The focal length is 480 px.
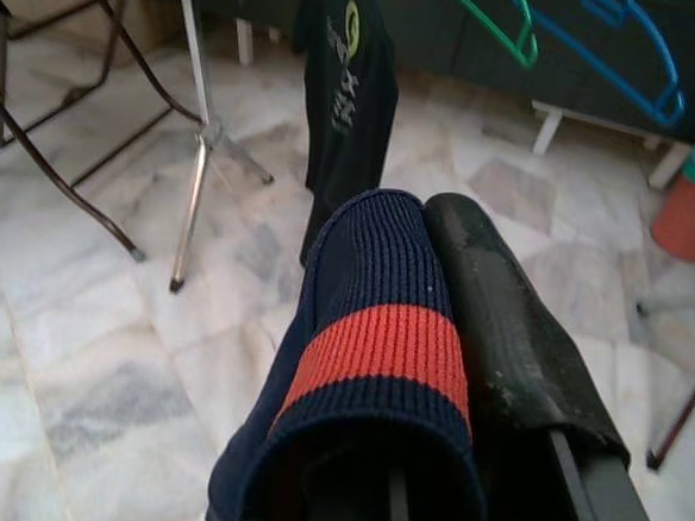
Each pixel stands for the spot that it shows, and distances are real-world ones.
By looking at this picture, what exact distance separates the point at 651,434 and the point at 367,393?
1179 mm

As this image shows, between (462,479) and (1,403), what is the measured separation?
1.129 meters

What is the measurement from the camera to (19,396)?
0.954 metres

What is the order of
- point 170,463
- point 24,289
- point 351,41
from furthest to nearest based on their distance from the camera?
1. point 24,289
2. point 170,463
3. point 351,41

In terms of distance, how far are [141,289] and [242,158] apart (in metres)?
0.412

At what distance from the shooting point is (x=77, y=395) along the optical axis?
3.166ft

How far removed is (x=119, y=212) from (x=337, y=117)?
2.511ft

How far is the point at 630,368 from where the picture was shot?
1117 millimetres

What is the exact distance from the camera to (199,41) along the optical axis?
0.932m

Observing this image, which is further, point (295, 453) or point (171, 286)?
point (171, 286)

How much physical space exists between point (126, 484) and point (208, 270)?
495 mm

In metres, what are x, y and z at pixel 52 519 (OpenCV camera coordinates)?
(-0.503, 0.442, 0.834)

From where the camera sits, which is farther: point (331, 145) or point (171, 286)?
point (171, 286)

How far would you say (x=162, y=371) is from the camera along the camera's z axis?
1011 millimetres

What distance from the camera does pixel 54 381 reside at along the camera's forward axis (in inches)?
38.56

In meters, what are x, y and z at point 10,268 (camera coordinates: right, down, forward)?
(-0.794, 0.018, 1.137)

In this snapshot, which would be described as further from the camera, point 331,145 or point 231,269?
point 231,269

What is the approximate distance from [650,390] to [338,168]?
0.866 meters

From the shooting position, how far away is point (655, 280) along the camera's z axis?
4.301ft

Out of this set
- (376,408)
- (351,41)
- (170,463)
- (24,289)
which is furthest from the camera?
(24,289)

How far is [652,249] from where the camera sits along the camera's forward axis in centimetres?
138.7

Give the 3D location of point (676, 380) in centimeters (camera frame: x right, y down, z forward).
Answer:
(75.3, 27.4, 111.0)

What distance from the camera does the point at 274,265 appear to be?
3.992ft
